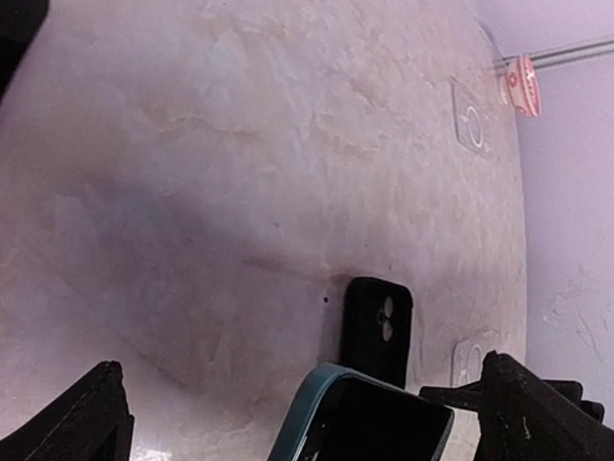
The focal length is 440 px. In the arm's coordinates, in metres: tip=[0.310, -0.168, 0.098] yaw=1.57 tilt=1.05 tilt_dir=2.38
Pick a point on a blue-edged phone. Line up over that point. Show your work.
Blue-edged phone: pixel (348, 418)
Spot straight below the gripper: (117, 338)
Gap right in the image ≈ 0.023 m
Gap up in the image ≈ -0.016 m
Image right, in the arm's axes = (cos(yaw), sin(yaw)) = (cos(1.57), sin(1.57)) = (0.001, 1.000)
Image up, in the arm's axes = (-sin(yaw), cos(yaw)) = (-1.000, 0.001)
Move = gap right × image right + gap up × image up = 0.023 × (0.001, 1.000) + (-0.016) × (-1.000, 0.001) = (0.016, 0.023) m
Target = tip + move = (0.310, -0.168) + (0.016, 0.023) = (0.326, -0.145) m
Length of the move = √(0.016² + 0.023²) = 0.028 m
Lined up to begin with (within 0.02 m)? 0.028 ≥ 0.02, so no
